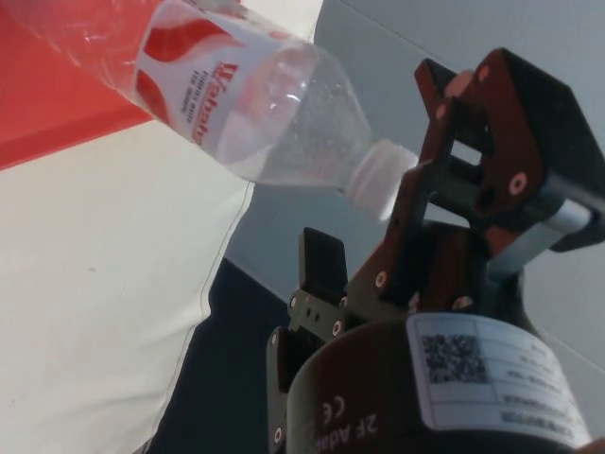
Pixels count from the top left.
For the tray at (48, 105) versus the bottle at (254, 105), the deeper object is the tray.
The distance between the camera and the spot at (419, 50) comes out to 98 centimetres.
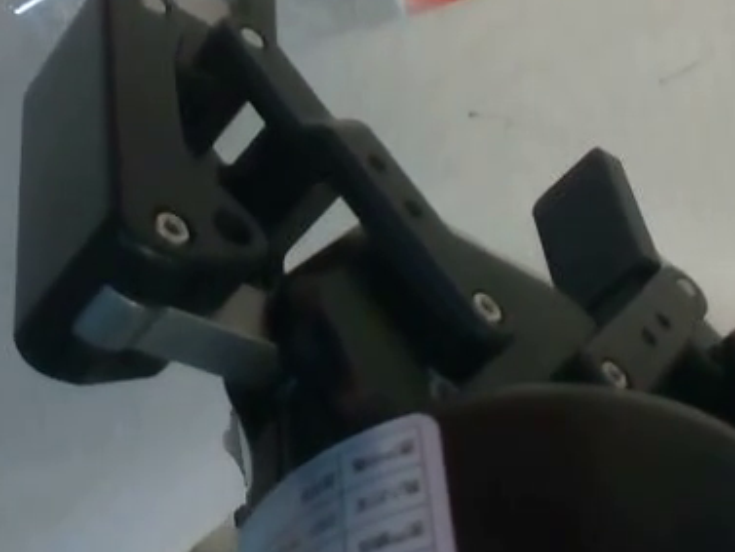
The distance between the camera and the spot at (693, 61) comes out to 43 centimetres.
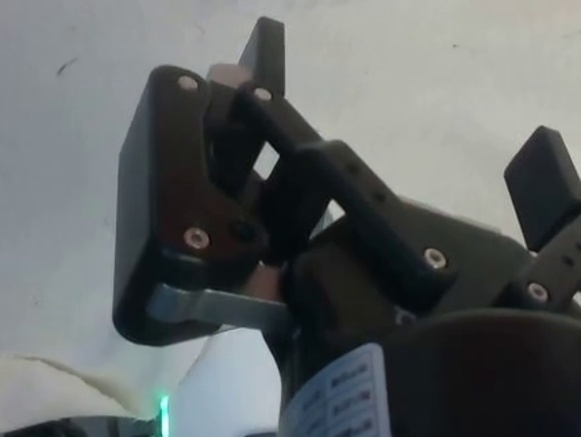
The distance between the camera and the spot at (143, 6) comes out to 44 centimetres.
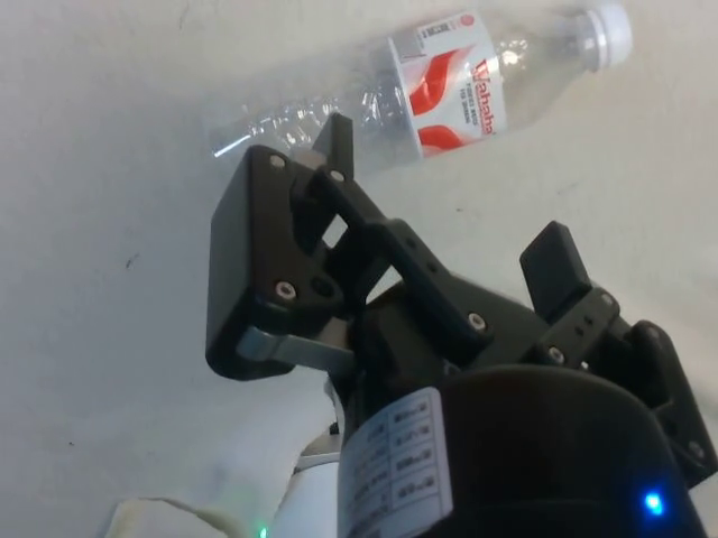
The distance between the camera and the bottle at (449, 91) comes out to 34 centimetres.
